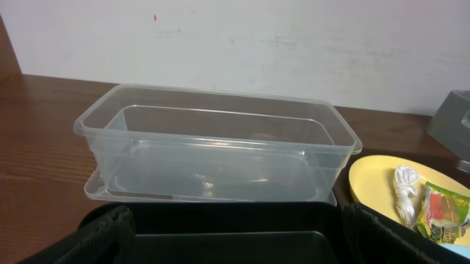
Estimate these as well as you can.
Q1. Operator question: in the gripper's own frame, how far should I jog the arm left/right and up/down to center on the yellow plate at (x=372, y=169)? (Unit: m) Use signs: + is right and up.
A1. (+0.223, -0.153)

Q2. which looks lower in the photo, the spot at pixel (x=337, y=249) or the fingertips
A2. the spot at pixel (x=337, y=249)

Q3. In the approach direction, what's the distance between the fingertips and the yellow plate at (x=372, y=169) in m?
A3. 0.252

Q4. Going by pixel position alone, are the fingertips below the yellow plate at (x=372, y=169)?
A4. yes

